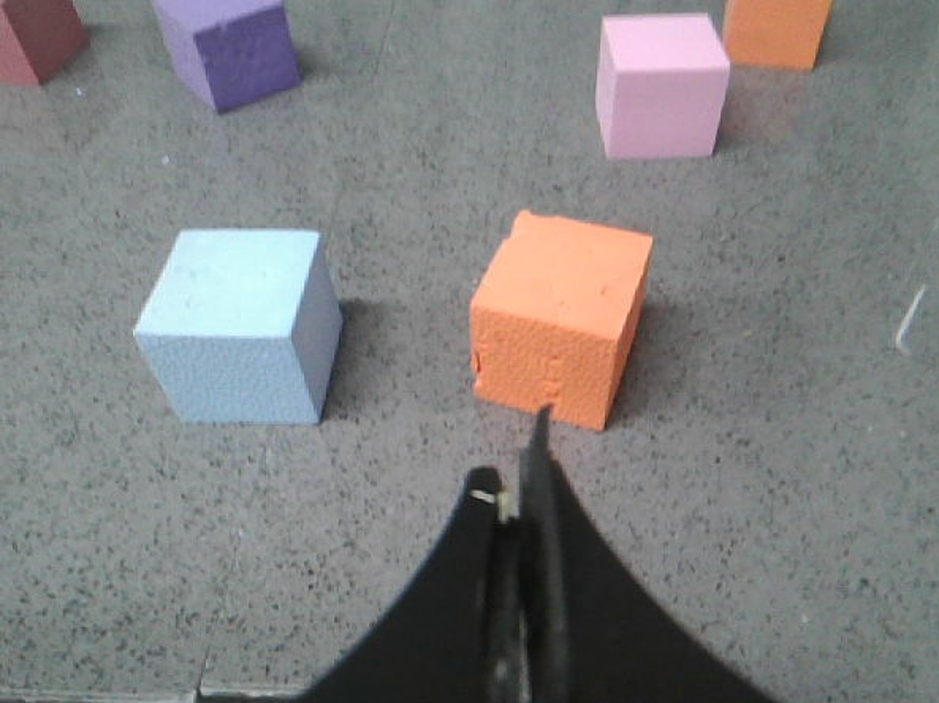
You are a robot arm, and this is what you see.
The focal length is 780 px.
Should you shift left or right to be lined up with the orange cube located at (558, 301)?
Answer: Right
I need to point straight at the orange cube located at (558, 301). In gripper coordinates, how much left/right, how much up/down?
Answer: Right: 1.7 cm / down: 3.1 cm
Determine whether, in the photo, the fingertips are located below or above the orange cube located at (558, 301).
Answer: Below
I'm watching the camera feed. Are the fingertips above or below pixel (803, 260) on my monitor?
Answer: Below
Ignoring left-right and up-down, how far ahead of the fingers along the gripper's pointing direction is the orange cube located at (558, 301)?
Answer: 18.4 cm
